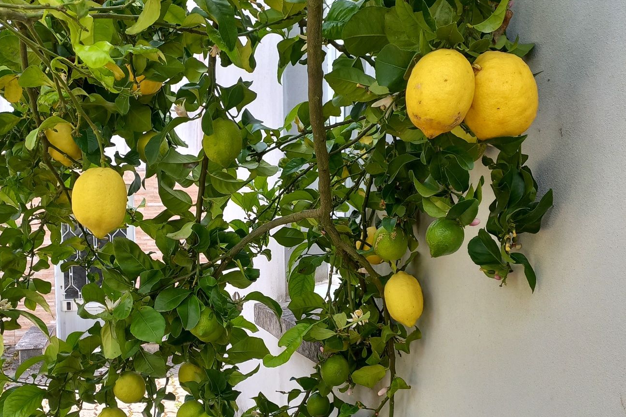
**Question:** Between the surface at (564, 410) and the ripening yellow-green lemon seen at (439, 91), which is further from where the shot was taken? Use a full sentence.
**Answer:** Of the ripening yellow-green lemon seen at (439, 91) and the surface at (564, 410), the camera is farther from the surface at (564, 410).

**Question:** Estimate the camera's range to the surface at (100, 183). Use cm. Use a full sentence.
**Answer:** The surface at (100, 183) is at a depth of 125.3 centimetres.

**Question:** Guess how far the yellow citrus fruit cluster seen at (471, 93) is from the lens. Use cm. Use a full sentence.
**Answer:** The estimated depth of the yellow citrus fruit cluster seen at (471, 93) from the camera is 89.1 centimetres.

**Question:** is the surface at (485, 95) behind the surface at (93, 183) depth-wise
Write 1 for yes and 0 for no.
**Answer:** 0

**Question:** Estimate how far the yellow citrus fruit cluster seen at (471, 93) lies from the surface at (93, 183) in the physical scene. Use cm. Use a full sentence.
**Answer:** The direct distance between the surface at (93, 183) and the yellow citrus fruit cluster seen at (471, 93) works out to 58.5 centimetres.

